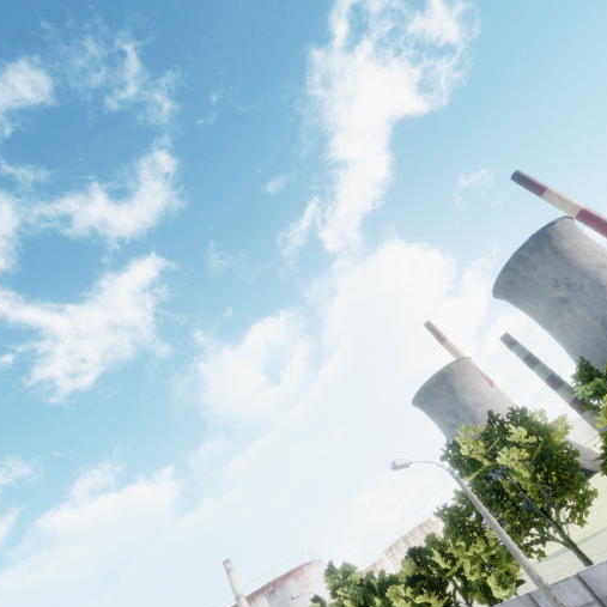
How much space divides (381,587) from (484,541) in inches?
709

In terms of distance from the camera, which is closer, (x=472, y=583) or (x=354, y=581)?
(x=472, y=583)

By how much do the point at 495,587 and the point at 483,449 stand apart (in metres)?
10.1

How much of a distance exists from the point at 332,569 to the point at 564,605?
29132 mm

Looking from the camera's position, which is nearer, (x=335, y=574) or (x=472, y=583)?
(x=472, y=583)

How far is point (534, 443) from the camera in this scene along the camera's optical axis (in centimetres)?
1959

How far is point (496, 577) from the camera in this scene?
73.9ft

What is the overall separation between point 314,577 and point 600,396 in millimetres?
76292

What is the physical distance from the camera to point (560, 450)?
781 inches

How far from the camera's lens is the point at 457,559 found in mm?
25794

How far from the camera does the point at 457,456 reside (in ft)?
69.4

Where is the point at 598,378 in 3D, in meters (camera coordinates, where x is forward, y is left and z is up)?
(13.72, -10.82, -2.83)

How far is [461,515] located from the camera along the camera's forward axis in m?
17.7

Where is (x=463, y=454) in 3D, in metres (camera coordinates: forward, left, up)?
(18.92, -8.20, -7.76)

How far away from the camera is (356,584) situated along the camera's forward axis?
34.1m

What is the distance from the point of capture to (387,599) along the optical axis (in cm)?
2947

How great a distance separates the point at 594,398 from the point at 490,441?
6.93 metres

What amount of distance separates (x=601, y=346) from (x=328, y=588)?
72.6m

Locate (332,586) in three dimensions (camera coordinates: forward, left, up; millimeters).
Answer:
(35569, -2858, -27637)

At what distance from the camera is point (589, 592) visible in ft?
42.7
